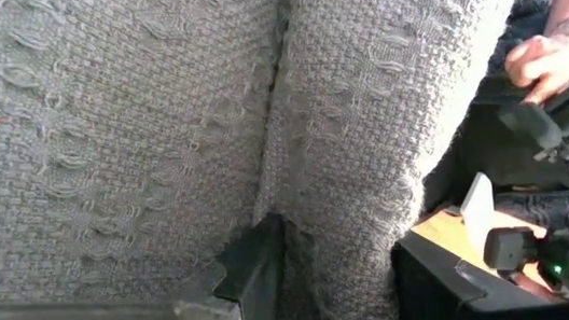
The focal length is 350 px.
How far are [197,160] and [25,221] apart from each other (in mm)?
39

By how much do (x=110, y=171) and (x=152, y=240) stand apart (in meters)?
0.02

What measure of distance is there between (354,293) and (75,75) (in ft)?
0.26

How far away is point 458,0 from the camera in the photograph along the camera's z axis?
0.248ft

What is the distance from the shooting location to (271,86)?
98 millimetres

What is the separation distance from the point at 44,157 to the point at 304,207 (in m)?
0.06

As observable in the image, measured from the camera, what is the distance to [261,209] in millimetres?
103

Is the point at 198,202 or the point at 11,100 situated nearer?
the point at 11,100

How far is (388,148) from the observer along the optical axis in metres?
0.08

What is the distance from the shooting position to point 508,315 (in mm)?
46

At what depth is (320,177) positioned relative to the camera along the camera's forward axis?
0.09 metres

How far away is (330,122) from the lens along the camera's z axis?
0.267 ft

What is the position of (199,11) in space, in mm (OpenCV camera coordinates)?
(-20, -35, 84)

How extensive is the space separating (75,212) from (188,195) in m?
0.03

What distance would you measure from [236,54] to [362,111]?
3.6cm

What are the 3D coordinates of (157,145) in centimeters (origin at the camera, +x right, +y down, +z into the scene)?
(-3.1, -0.3, 8.5)

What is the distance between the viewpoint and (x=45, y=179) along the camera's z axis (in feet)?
0.24

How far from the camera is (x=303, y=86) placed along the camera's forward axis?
0.08 meters

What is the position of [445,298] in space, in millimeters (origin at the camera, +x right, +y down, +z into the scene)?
(29, 25, 61)
